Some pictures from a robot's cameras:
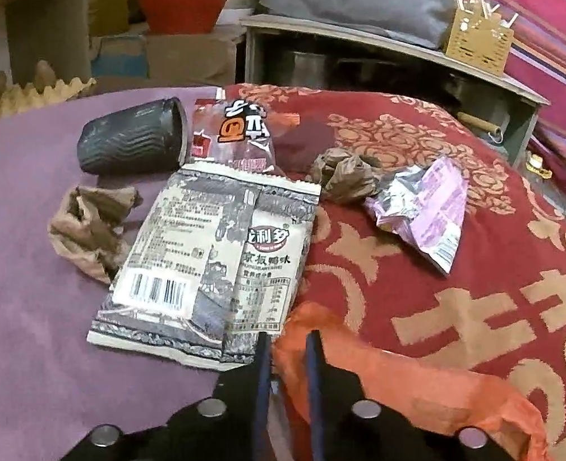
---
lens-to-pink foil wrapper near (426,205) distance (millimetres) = 208
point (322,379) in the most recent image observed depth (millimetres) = 88
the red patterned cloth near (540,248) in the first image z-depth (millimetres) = 241
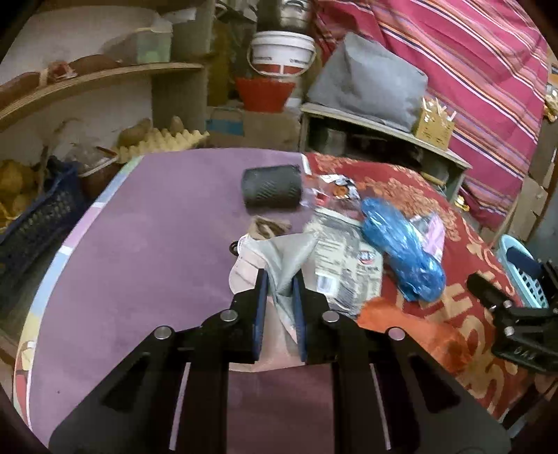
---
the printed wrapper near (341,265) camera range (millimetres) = 192
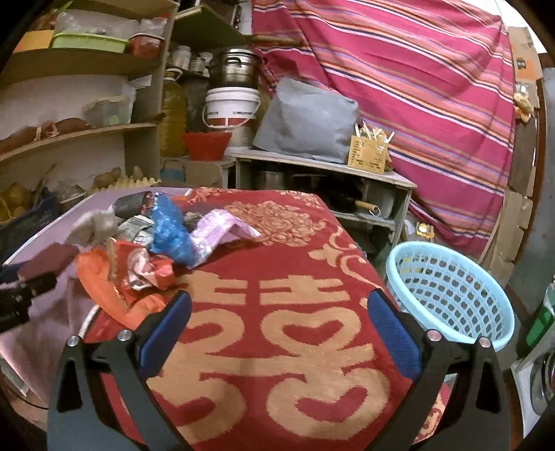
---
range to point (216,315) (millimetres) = 191
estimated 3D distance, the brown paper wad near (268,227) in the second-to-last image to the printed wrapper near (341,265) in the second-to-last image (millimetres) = 77
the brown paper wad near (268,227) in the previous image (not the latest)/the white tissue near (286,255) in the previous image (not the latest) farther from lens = brown paper wad
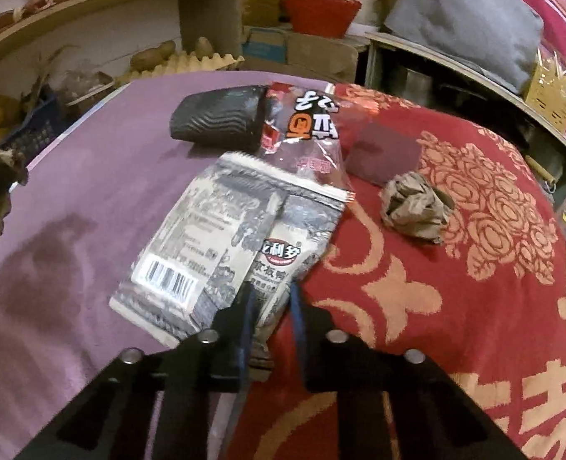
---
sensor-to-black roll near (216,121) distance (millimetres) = 180
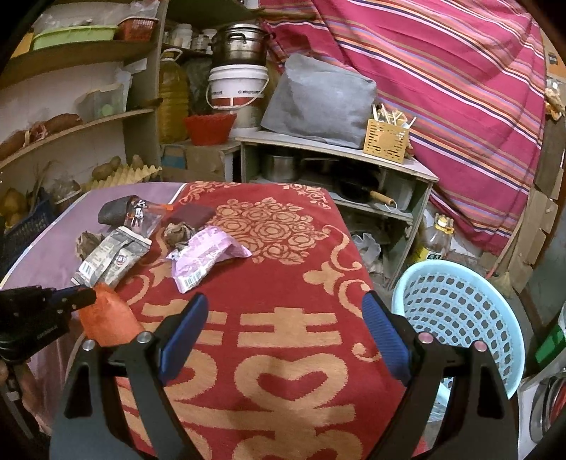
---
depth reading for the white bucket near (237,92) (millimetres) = 843
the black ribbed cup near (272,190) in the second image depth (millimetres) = 262
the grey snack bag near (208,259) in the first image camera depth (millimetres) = 165
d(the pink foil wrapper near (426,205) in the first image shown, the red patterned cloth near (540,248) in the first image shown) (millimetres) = 139
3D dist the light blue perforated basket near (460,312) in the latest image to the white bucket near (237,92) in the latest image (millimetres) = 1110
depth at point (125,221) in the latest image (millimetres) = 284
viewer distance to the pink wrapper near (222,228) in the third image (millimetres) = 274
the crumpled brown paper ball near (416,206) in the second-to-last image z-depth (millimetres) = 134
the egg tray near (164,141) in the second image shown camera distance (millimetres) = 617
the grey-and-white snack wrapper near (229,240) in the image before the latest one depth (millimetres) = 130
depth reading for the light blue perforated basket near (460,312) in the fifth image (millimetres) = 279
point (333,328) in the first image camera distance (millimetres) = 143
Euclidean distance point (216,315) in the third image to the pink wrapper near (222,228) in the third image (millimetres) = 119
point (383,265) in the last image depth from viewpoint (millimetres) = 973
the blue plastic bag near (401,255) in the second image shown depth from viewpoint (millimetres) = 185
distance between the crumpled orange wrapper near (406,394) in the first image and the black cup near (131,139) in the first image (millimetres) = 232
